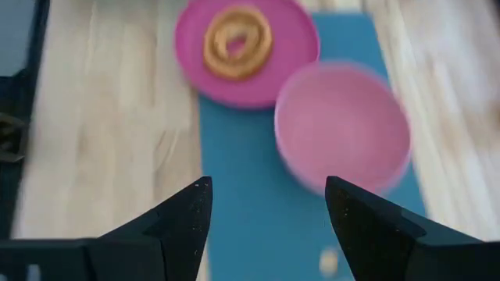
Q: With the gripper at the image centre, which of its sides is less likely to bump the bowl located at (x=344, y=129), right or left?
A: left
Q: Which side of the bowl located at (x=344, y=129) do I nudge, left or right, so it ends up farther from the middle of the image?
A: left
